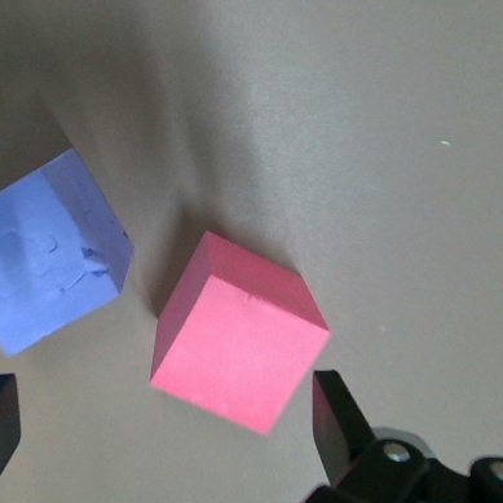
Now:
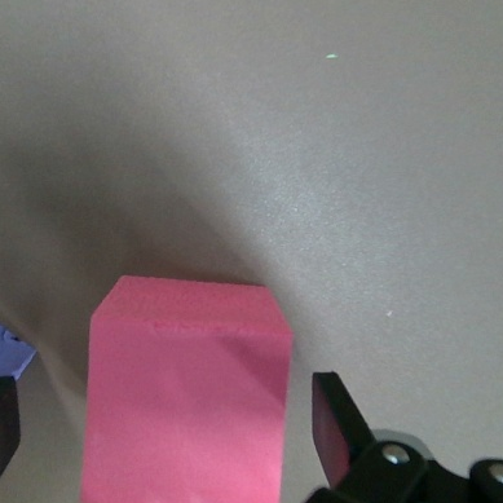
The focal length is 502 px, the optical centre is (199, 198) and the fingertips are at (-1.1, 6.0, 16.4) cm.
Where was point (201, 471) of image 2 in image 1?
[234, 390]
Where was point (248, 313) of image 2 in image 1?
[301, 303]
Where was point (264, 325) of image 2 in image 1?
[311, 317]
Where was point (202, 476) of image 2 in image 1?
[233, 393]
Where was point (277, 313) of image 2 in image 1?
[317, 309]
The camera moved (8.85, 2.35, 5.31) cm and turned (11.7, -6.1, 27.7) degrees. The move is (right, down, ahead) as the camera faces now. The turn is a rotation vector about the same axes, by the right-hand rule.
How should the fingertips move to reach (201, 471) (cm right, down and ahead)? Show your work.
In image 1: (234, 390)
Lens distortion: small
With the camera's turn undone = (234, 390) rotated by (-11.7, 6.1, -27.7) degrees = (416, 463)
Shift in x = 416 - 201 = 215 px
Pixels from centre = 416 - 199 = 217 px
Depth = (focal length · move right - pixels from centre · move ahead) / shift = (502 · 8.85 - 217 · 5.31) / 215 = (4442.7 - 1152.27) / 215 = 3290.43 / 215 = 15.3 cm
Right of the camera = (x - centre x) · depth / focal length = (201 - 199) · 15.3 / 502 = 0.1 cm
Down from the camera = (y - centre y) · depth / focal length = (471 - 198) · 15.3 / 502 = 8.3 cm
Offset = (right, down, depth) - fingertips = (0.1, 8.3, 15.3) - (-1.1, 6.0, 16.4) = (1.2, 2.3, -1.1) cm
Between the fingers? no
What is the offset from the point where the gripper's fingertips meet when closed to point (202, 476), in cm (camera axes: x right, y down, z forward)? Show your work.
In image 1: (233, 393)
Lens distortion: small
With the camera's turn undone = (233, 393) rotated by (-11.7, 6.1, -27.7) degrees = (417, 467)
Shift in x = 417 - 202 = 215 px
Pixels from centre = 417 - 199 = 218 px
Depth = (focal length · move right - pixels from centre · move ahead) / shift = (502 · 8.85 - 218 · 5.31) / 215 = (4442.7 - 1157.58) / 215 = 3285.12 / 215 = 15.3 cm
Right of the camera = (x - centre x) · depth / focal length = (202 - 199) · 15.3 / 502 = 0.1 cm
Down from the camera = (y - centre y) · depth / focal length = (476 - 198) · 15.3 / 502 = 8.5 cm
Offset = (right, down, depth) - fingertips = (0.1, 8.5, 15.3) - (-1.1, 6.0, 16.4) = (1.2, 2.5, -1.1) cm
Between the fingers? no
